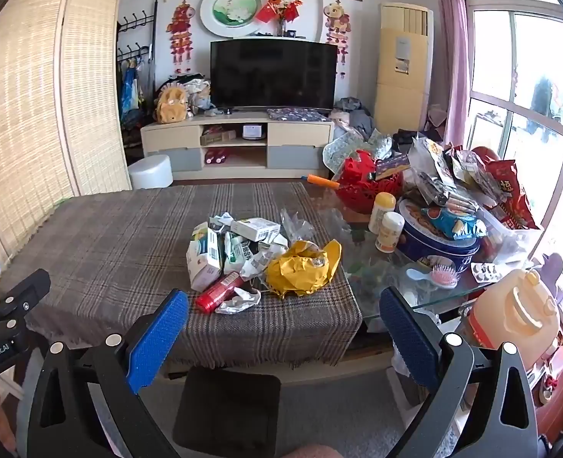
Can you tell how far the surface at x=287, y=197 is from the camera? Give it in mm. A rough figure will do. Digits only.
695
How much extra depth does the surface at x=399, y=74 have over the surface at x=254, y=332? Give it in mm. A rough figure will do. Digits only.
1089
Camera-to-surface at x=149, y=272 range? Give it in mm. A rough figure will do. Digits only.
415
please estimate depth for the surface at x=317, y=195
Give it in mm. A rough figure will do. Digits only.
720
From this vantage point, how far off is the surface at x=414, y=61? Give it in mm. A rough figure will do. Digits only.
1289
